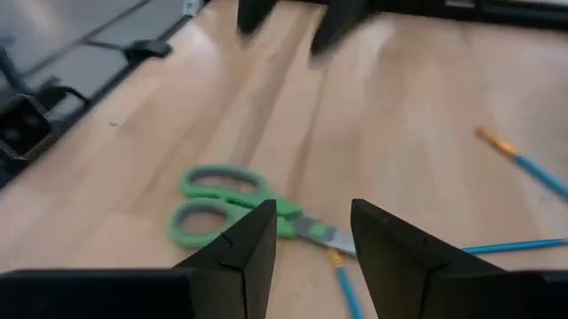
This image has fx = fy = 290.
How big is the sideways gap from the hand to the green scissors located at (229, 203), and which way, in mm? 54 mm to the left.
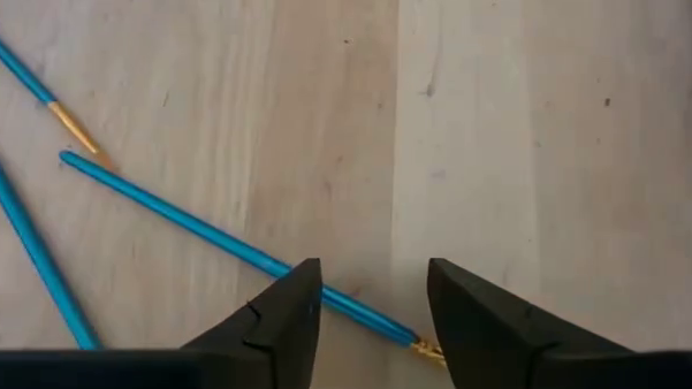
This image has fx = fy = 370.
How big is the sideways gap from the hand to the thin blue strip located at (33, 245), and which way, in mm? 108 mm to the left.
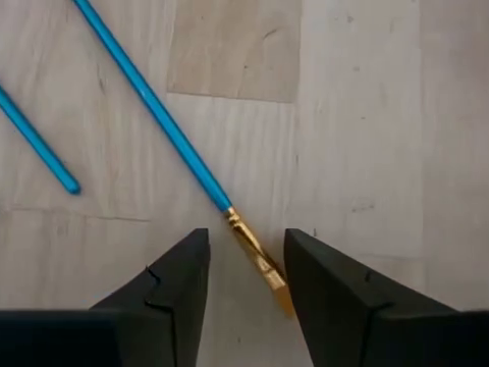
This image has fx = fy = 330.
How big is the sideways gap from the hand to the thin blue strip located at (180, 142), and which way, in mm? 21 mm to the left.
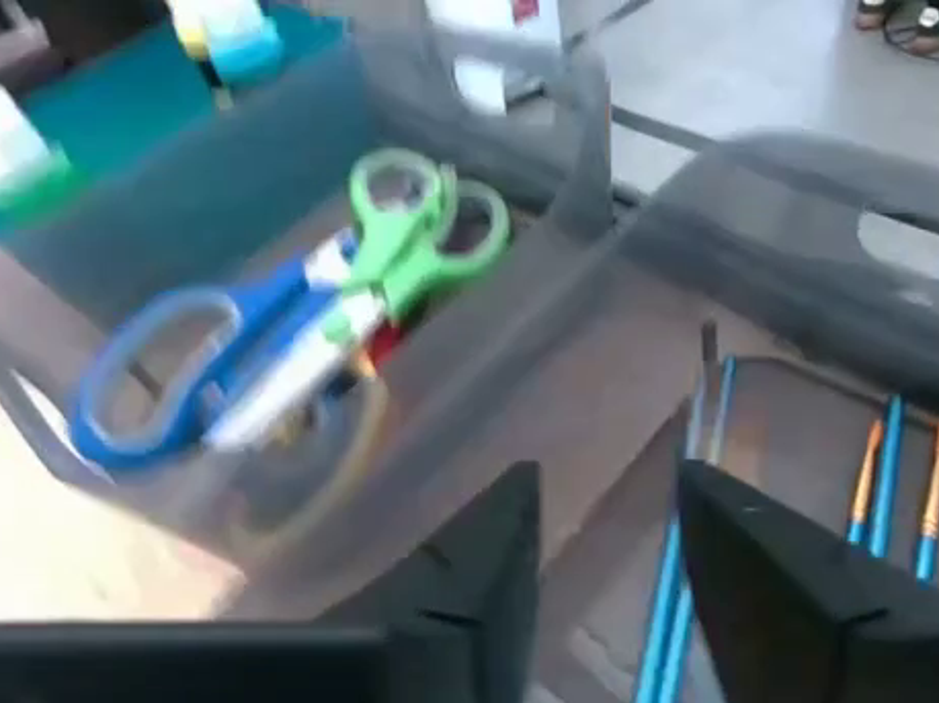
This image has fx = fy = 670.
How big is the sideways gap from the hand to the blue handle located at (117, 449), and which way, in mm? 125 mm to the left.
